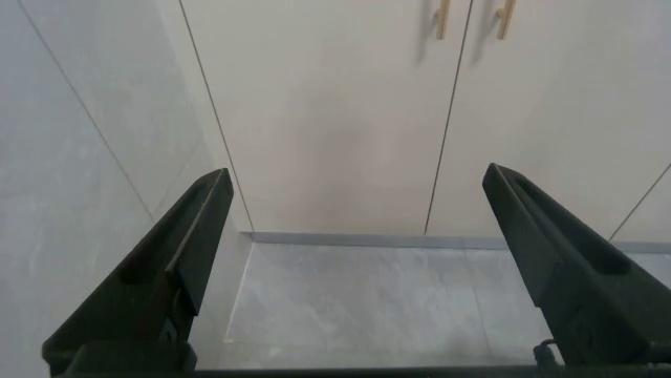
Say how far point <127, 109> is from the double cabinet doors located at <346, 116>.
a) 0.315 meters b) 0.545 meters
a
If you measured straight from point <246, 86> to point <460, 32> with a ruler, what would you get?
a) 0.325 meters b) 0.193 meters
a
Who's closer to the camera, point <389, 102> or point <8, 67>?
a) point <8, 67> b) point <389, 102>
a
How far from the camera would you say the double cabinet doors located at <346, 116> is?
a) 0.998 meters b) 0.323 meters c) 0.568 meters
c
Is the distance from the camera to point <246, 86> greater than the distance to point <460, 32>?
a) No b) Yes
b
